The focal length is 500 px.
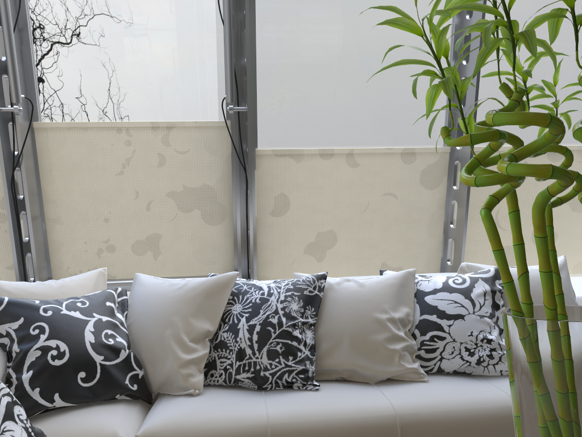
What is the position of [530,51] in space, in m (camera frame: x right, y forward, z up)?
(0.34, 0.71, 0.23)

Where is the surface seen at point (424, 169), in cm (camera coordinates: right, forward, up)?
(99, 373, 36)

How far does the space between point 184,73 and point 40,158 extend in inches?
44.2

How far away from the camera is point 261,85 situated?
138 inches

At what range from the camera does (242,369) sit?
80.8 inches

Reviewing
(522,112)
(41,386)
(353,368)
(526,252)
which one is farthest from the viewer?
(526,252)

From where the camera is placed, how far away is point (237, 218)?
138 inches

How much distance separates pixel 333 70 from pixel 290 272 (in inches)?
59.3

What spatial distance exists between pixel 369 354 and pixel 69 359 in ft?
3.83

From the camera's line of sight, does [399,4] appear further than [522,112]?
Yes

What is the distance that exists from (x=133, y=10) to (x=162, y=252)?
5.42ft

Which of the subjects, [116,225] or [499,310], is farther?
[116,225]

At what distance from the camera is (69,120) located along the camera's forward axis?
3.42 m

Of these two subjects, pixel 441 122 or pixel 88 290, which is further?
pixel 441 122

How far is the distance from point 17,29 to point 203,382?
2.58 metres

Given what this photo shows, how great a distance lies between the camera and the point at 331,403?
186cm

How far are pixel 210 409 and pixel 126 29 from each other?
258 centimetres

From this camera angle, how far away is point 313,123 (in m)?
3.62

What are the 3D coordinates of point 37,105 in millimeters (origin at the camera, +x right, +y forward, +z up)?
(-1687, 3358, 752)

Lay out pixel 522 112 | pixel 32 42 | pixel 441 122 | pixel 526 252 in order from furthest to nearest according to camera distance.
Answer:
pixel 526 252 > pixel 441 122 > pixel 32 42 > pixel 522 112

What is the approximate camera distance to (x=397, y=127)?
146 inches

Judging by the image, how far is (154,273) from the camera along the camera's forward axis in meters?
3.68

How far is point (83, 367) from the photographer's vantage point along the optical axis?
1.87 m
